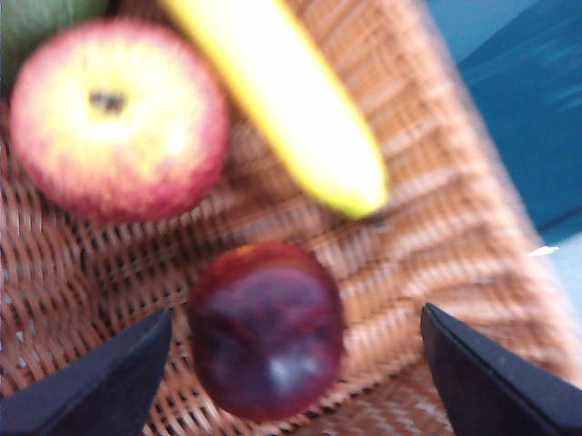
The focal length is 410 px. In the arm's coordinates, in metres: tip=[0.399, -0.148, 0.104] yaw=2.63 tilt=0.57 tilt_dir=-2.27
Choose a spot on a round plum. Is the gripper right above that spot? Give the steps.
Round plum: pixel (265, 329)
Going straight down, the gripper lands at: (299, 317)
Offset right in the image: about -0.010 m
Offset up in the image: about -0.003 m
Image right, in the arm's axes = (cos(yaw), sin(yaw)) = (cos(2.63), sin(2.63)) = (-0.872, 0.490)
Image up, in the arm's axes = (-sin(yaw), cos(yaw)) = (-0.490, -0.872)
Move = offset right * image right + offset up * image up = -0.010 * (-0.872, 0.490) + (-0.003) * (-0.490, -0.872) = (0.010, -0.002) m
Goal = tip + move = (0.399, -0.148) + (0.010, -0.002) = (0.409, -0.150) m
Distance to move = sqrt(0.010^2 + (-0.002)^2) = 0.010 m
Lined up (within 0.02 m)? 0.010 < 0.02, so yes
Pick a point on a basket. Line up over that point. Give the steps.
Basket: pixel (436, 228)
Going straight down, the gripper lands at: (299, 317)
Offset right in the image: about 0.062 m
Offset up in the image: about 0.034 m
Image right, in the arm's axes = (cos(yaw), sin(yaw)) = (cos(2.63), sin(2.63)) = (-0.872, 0.490)
Image up, in the arm's axes = (-sin(yaw), cos(yaw)) = (-0.490, -0.872)
Move = offset right * image right + offset up * image up = 0.062 * (-0.872, 0.490) + 0.034 * (-0.490, -0.872) = (-0.071, 0.001) m
Goal = tip + move = (0.399, -0.148) + (-0.071, 0.001) = (0.328, -0.147) m
Distance to move = sqrt((-0.071)^2 + 0.001^2) = 0.071 m
Lined up before the move (within 0.02 m)? 0.071 >= 0.02, so no
